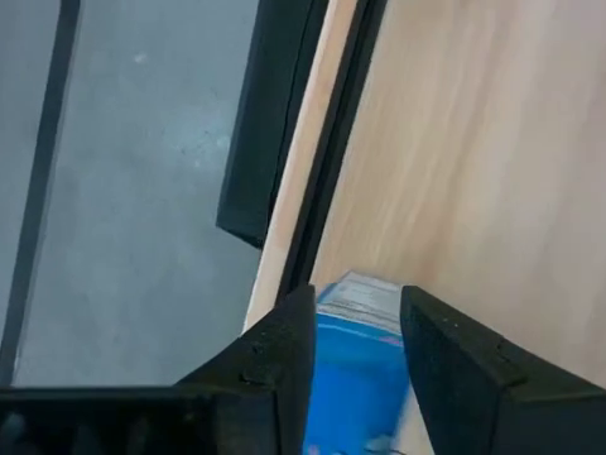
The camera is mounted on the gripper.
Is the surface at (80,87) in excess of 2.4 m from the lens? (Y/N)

N

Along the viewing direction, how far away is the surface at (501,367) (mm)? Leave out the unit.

62

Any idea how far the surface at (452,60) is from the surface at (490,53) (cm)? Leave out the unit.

2.0

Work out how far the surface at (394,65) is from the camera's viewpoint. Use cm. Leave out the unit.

22.8

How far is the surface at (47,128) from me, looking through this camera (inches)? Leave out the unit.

54.1

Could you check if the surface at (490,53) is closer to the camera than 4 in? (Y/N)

N

